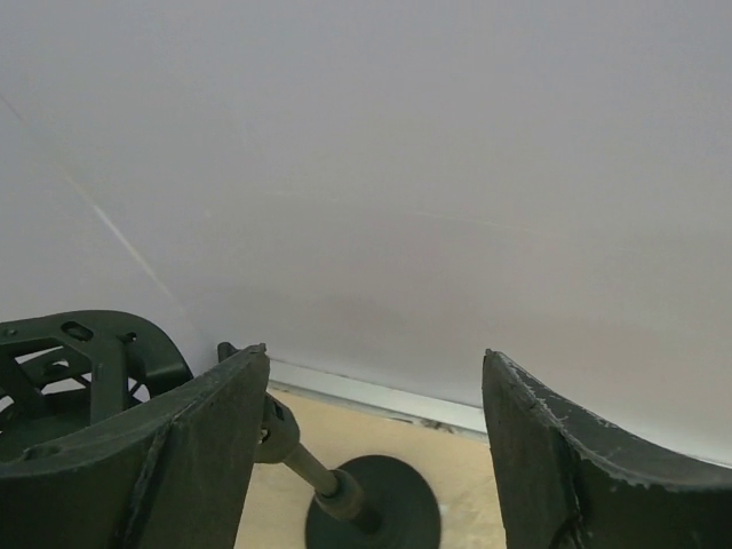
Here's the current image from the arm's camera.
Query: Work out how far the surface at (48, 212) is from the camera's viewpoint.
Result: The photo places the surface at (48, 212) at a depth of 34.2 centimeters.
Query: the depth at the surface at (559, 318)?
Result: From the viewpoint of this photo, the surface at (559, 318) is 30.2 centimeters away.
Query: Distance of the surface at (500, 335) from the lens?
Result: In this image, the depth of the surface at (500, 335) is roughly 34.0 centimeters.
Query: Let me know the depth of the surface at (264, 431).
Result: From the viewpoint of this photo, the surface at (264, 431) is 17.7 centimeters away.
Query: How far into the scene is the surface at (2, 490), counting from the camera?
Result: Seen from the camera, the surface at (2, 490) lies at a depth of 4.9 centimeters.
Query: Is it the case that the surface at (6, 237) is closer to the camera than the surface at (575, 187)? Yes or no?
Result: No
